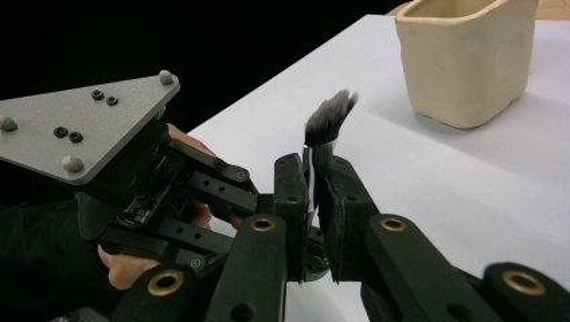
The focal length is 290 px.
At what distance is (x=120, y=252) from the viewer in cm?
15.8

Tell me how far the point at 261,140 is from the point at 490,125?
26.4 centimetres

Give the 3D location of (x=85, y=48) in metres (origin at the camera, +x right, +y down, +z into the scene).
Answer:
(-0.496, -0.283, 0.724)

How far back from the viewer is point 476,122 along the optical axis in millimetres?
257

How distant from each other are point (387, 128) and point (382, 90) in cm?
8.0

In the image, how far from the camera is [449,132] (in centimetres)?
27.8

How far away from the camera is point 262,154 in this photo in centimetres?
38.1

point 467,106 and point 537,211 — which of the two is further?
point 467,106

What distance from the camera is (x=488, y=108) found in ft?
0.816

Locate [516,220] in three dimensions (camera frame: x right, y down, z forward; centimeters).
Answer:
(15.9, 4.0, 19.7)

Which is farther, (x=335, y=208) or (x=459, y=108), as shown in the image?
(x=459, y=108)

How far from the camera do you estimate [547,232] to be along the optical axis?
18.5 cm

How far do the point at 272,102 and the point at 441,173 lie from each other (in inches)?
11.78

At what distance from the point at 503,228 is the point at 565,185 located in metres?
0.054

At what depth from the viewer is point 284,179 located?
93mm

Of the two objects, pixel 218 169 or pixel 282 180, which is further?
pixel 218 169

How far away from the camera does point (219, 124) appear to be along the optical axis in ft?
1.652
